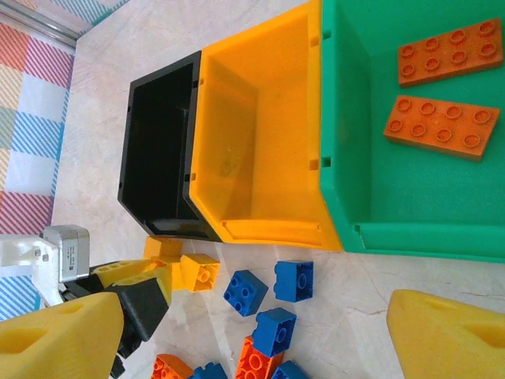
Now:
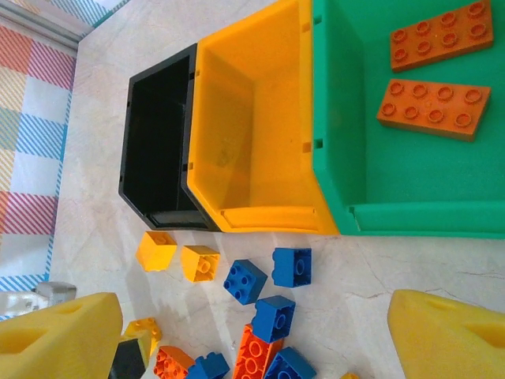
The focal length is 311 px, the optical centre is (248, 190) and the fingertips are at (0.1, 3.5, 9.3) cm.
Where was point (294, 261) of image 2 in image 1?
[297, 276]
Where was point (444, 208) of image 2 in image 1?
[452, 232]
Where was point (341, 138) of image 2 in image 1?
[347, 154]
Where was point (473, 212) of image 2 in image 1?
[481, 237]
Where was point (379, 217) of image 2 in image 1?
[384, 237]
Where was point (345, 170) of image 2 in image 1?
[351, 187]
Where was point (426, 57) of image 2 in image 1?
[434, 74]
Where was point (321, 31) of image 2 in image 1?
[330, 46]
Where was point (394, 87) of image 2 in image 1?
[402, 103]
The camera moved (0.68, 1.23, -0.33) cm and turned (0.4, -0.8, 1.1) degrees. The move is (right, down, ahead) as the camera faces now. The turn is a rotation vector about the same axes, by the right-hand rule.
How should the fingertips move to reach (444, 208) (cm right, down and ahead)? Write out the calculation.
Match in image 1: (452, 232)
Lens distortion: small
Without the rotation = (452, 232) rotated by (-0.4, 0.8, -1.1) degrees = (459, 231)
Shift in y = 231 - 208 = 23 px
Pixels from centre = 231 - 190 = 41 px
Depth = (focal length * move down - pixels from centre * move ahead) / shift = (311 * 1.23 - 41 * (-0.33)) / 23 = (382.53 - (-13.53)) / 23 = 396.06 / 23 = 17.2 cm
Right of the camera ~ 11.0 cm
Down from the camera ~ 1.0 cm
From the fingertips = (right, down, depth) - fingertips = (11.0, 1.0, 17.2) - (0.1, 3.5, 9.3) = (10.9, -2.5, 7.9) cm
Between the fingers? no
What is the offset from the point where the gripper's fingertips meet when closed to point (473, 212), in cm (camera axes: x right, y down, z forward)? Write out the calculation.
Match in image 1: (481, 237)
Lens distortion: small
Without the rotation = (481, 237) rotated by (-0.4, 0.8, -1.1) degrees = (489, 235)
Shift in y = 235 - 212 = 23 px
Pixels from centre = 235 - 190 = 45 px
Depth = (focal length * move down - pixels from centre * move ahead) / shift = (311 * 1.23 - 45 * (-0.33)) / 23 = (382.53 - (-14.85)) / 23 = 397.38 / 23 = 17.3 cm
Right of the camera ~ 12.7 cm
Down from the camera ~ 1.2 cm
From the fingertips = (right, down, depth) - fingertips = (12.7, 1.2, 17.3) - (0.1, 3.5, 9.3) = (12.6, -2.3, 8.0) cm
Between the fingers? no
